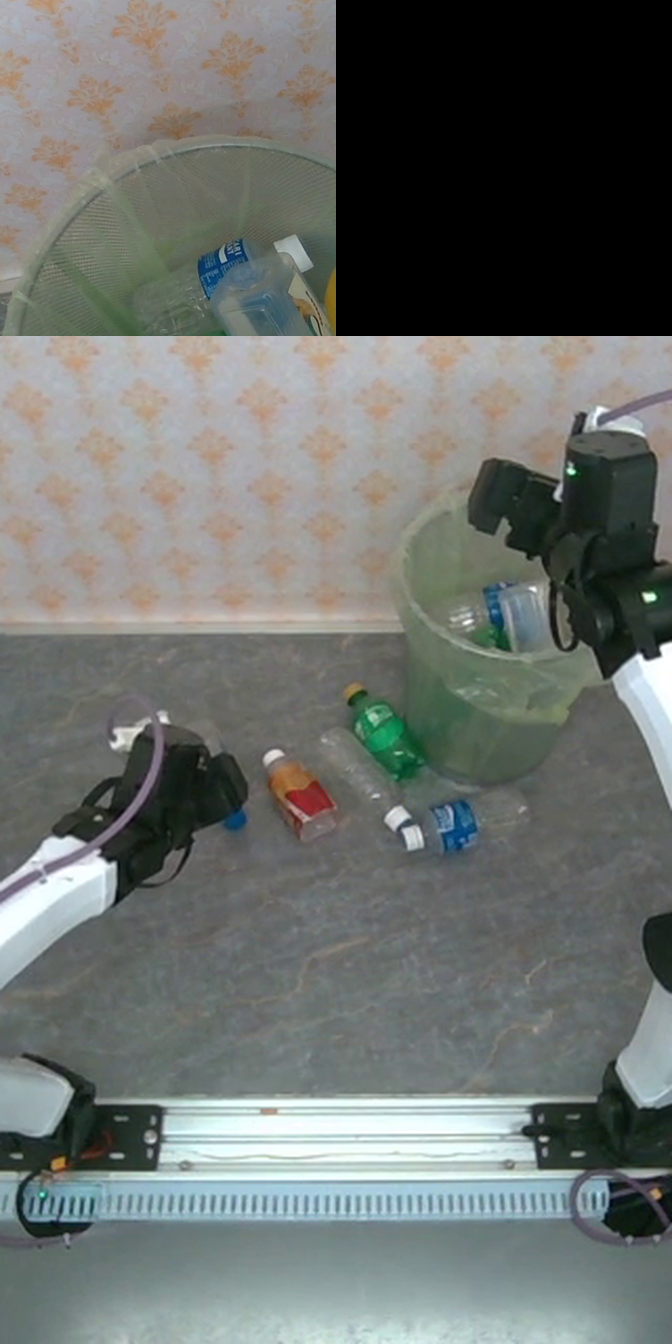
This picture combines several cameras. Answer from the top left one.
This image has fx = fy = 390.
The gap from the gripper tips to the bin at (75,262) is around 233 mm.
